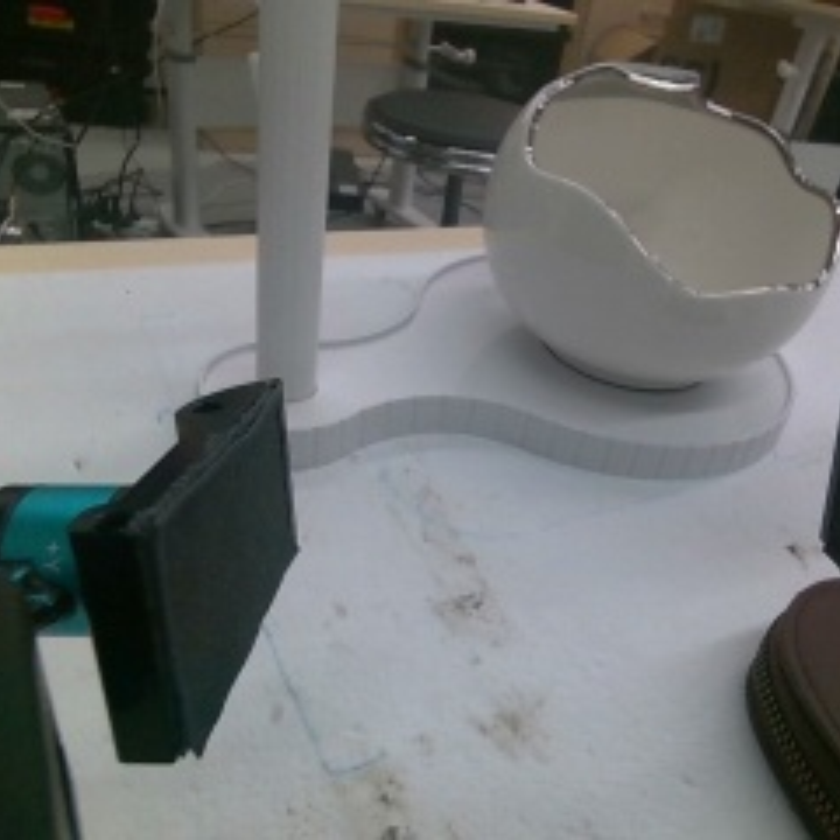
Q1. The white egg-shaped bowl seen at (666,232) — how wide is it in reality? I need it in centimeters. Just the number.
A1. 12.9

